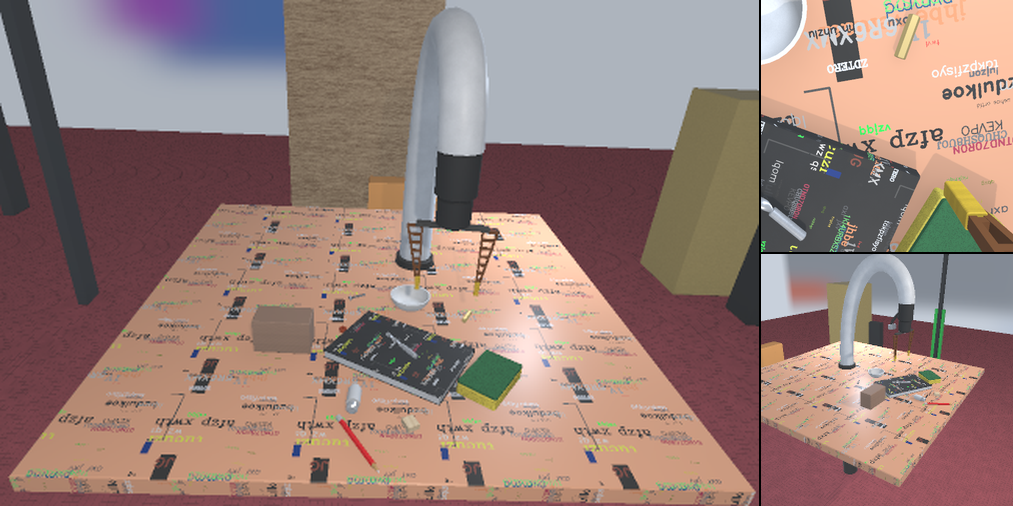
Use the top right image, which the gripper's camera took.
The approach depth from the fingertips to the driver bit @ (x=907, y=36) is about 97 mm.
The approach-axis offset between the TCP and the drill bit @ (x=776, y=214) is 75 mm.
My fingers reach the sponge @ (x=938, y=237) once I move 73 mm right, 86 mm down and 71 mm forward.
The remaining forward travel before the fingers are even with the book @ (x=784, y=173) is 85 mm.
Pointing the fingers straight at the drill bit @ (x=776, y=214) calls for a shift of 61 mm left and 65 mm down.
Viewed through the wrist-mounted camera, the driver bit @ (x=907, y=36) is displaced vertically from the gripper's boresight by 76 mm up.
